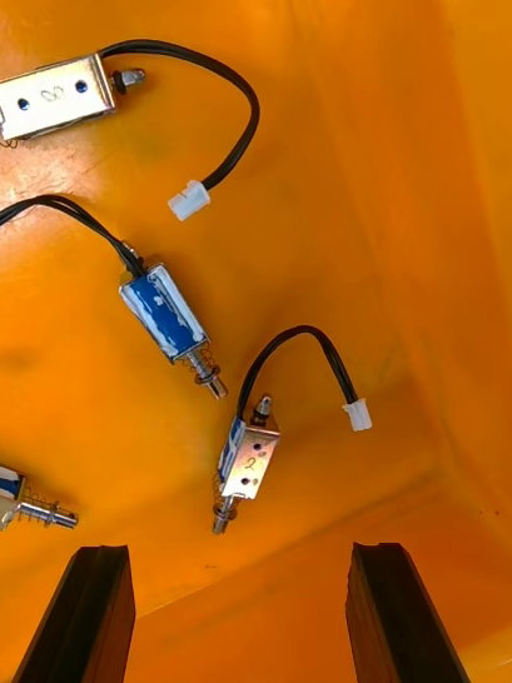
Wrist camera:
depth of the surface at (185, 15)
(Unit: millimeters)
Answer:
Around 132 millimeters
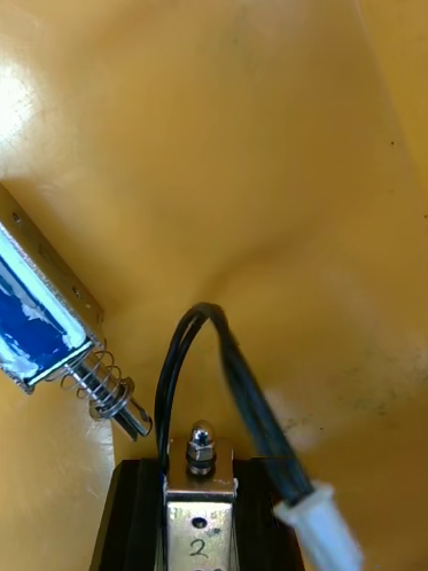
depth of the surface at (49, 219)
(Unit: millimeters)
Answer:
Around 77 millimeters
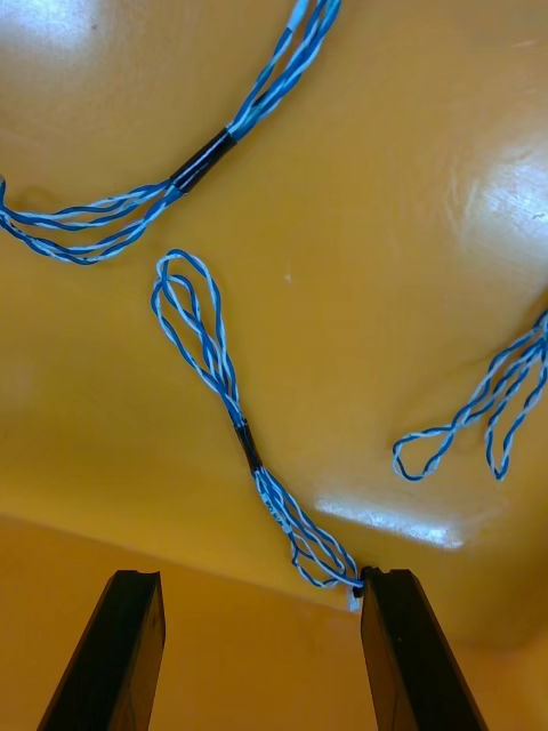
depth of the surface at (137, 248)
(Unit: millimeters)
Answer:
Around 130 millimeters
